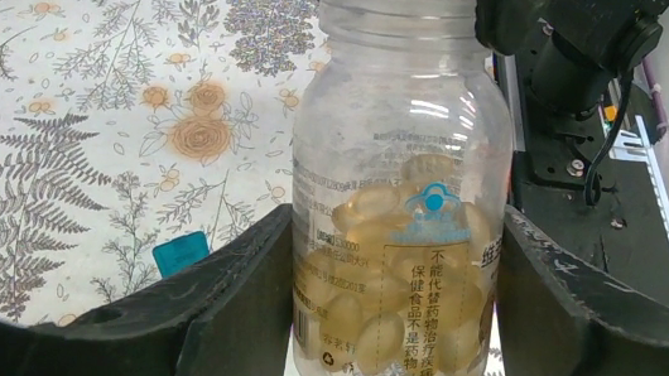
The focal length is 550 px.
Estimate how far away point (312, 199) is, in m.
0.113
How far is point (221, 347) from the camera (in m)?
0.081
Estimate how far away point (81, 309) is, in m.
0.321
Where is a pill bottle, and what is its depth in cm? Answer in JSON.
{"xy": [402, 131], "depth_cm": 10.4}
